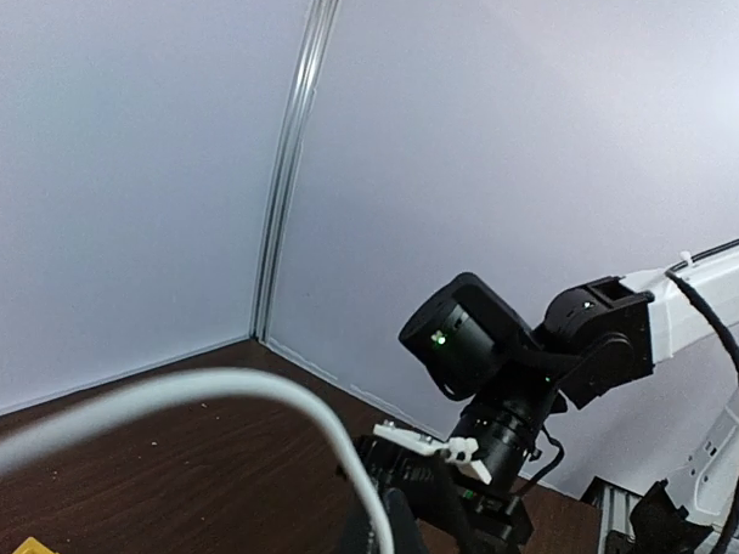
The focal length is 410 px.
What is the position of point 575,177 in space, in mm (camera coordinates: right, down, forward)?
(290, -143, 519)

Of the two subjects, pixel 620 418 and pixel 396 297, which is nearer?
pixel 620 418

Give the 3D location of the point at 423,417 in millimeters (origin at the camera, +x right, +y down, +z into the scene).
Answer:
(94, 244, 681)

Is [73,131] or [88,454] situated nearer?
[88,454]

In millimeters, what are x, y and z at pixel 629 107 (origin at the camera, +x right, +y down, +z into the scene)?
(362, -243, 464)

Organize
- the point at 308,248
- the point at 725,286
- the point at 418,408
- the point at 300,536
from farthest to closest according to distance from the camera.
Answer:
the point at 308,248
the point at 418,408
the point at 300,536
the point at 725,286

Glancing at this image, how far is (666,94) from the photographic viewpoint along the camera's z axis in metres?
0.43

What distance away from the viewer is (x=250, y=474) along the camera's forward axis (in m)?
0.44

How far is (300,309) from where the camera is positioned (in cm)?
79.5

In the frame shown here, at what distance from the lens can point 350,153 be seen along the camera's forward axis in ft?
2.30

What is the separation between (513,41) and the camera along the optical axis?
0.53 m

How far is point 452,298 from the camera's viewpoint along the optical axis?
0.846 ft

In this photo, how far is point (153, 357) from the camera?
25.04 inches

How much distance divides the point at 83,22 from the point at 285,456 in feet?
2.05

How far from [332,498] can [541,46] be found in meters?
0.69

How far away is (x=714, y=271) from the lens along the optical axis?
22.0cm

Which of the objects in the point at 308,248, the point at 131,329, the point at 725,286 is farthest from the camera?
the point at 308,248

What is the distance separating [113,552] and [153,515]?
0.07 metres

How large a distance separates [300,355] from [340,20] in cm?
66.8

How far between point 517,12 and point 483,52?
0.296 feet

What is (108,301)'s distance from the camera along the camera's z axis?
0.54m

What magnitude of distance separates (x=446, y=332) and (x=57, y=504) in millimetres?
432

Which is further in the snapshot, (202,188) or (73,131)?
(202,188)
